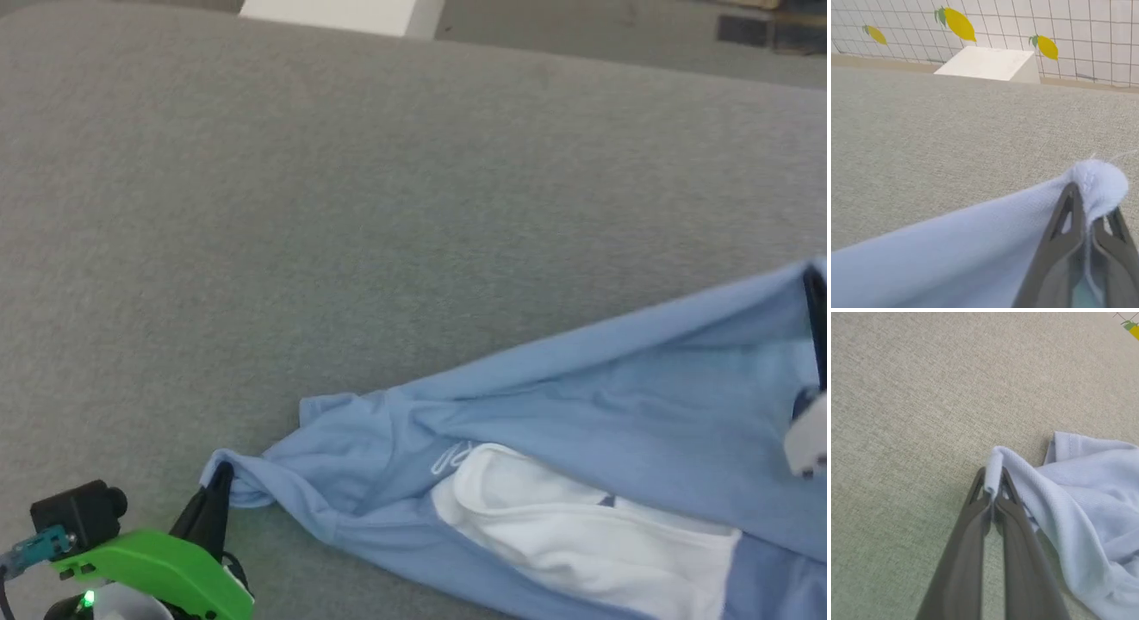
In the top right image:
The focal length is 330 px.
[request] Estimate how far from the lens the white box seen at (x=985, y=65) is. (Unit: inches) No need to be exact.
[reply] Estimated at 33 in.
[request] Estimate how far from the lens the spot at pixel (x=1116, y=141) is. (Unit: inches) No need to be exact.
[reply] Estimated at 10 in.
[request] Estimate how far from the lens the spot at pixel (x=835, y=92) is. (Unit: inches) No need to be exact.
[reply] Estimated at 17 in.
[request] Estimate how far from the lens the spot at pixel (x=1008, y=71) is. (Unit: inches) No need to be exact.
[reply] Estimated at 32 in.
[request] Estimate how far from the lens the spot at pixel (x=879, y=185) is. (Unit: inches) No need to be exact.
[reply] Estimated at 11 in.
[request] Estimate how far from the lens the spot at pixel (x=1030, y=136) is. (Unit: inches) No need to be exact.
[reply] Estimated at 11 in.
